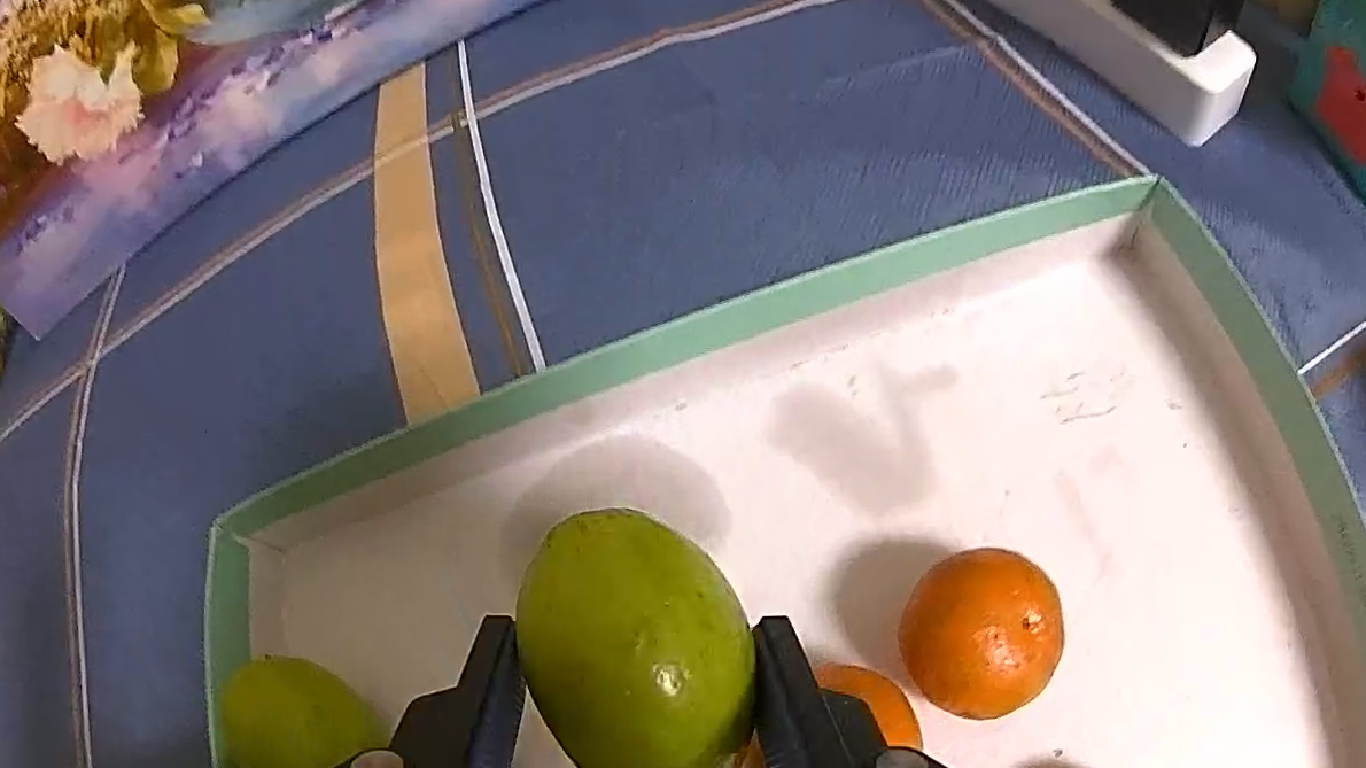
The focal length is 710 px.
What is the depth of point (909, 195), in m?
0.186
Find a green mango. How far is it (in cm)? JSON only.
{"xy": [634, 660], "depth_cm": 9.6}
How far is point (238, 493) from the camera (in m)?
0.219
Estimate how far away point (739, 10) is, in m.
0.241
